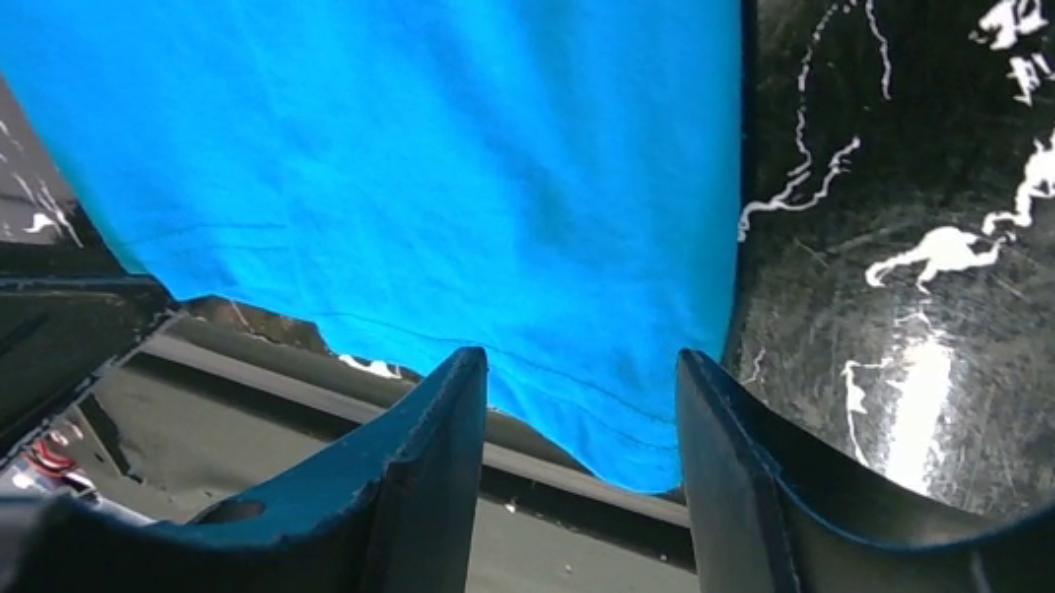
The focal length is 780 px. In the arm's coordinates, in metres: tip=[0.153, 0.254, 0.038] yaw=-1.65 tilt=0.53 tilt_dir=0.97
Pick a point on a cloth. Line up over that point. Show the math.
Cloth: at (371, 62)
Going straight down, the gripper lands at: (625, 306)
Offset right in the image ≈ -0.055 m
Offset up in the image ≈ 0.048 m
Image right, in the arm's axes = (cos(yaw), sin(yaw)) = (cos(-1.65), sin(-1.65)) = (-0.079, -0.997)
Image up, in the arm's axes = (-sin(yaw), cos(yaw)) = (0.997, -0.079)
Move = offset right · image right + offset up · image up = -0.055 · (-0.079, -0.997) + 0.048 · (0.997, -0.079) = (0.052, 0.051) m
Target = tip + move = (0.153, 0.254) + (0.052, 0.051) = (0.205, 0.305) m
Length of the move = √(0.052² + 0.051²) = 0.073 m
Lined up before moving (within 0.02 m)? 0.073 ≥ 0.02, so no
